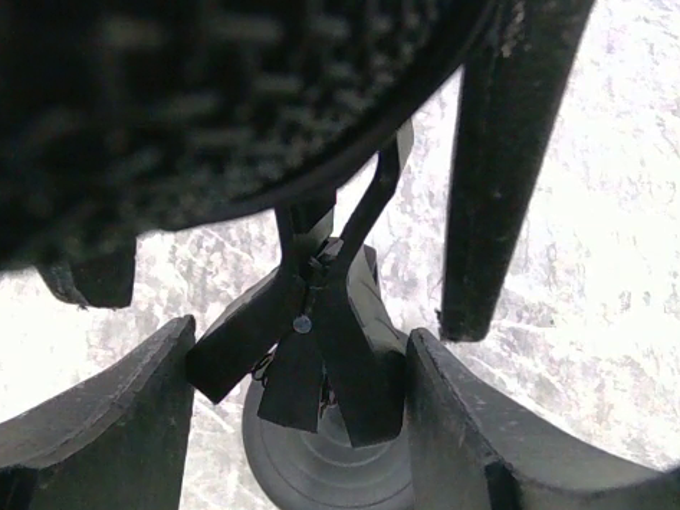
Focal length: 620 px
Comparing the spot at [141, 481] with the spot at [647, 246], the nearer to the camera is the spot at [141, 481].
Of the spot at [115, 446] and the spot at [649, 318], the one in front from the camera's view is the spot at [115, 446].
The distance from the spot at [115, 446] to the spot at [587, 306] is 314 mm.
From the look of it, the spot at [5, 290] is 367 mm from the camera.
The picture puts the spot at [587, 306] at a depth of 351 mm.
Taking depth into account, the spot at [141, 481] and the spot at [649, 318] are 320 mm apart.
